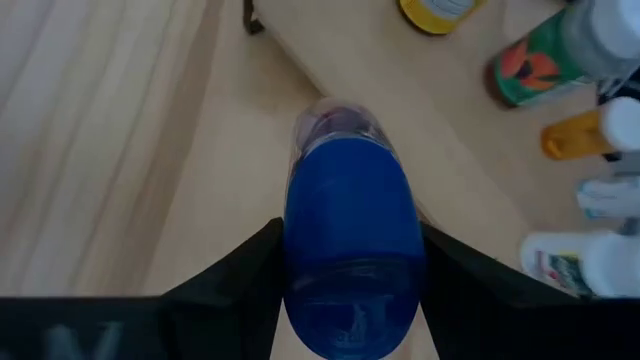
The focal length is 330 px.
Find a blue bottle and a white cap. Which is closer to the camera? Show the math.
Blue bottle: at (354, 246), depth ≈ 7.7 cm
White cap: at (621, 110), depth ≈ 26.0 cm
Comparison: 7.7 < 26.0
Answer: blue bottle
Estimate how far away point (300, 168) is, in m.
0.095
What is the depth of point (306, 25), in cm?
27.9
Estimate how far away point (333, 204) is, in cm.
8.3
